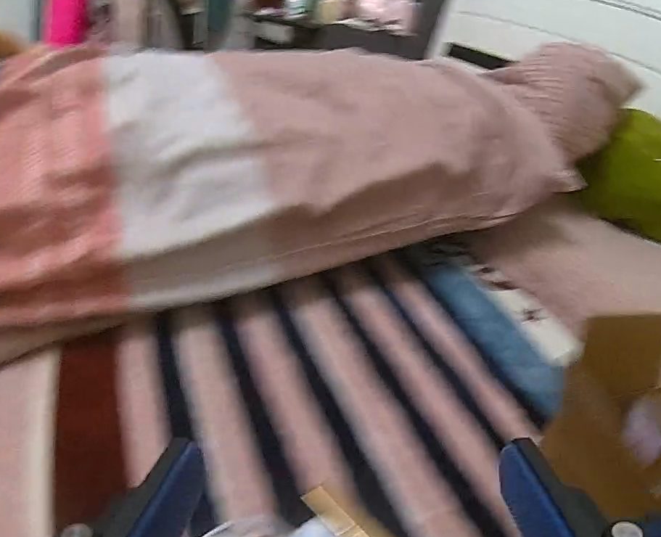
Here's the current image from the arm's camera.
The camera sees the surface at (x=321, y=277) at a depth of 58.0 cm.
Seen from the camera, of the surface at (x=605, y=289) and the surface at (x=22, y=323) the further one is the surface at (x=605, y=289).
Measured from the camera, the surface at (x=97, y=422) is 33.8 cm away.
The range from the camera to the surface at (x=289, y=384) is 41.6 cm.
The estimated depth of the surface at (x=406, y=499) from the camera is 32.0 cm.
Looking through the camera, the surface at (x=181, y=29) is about 167.0 cm away.
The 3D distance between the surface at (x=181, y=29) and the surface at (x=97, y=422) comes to 183.8 cm.
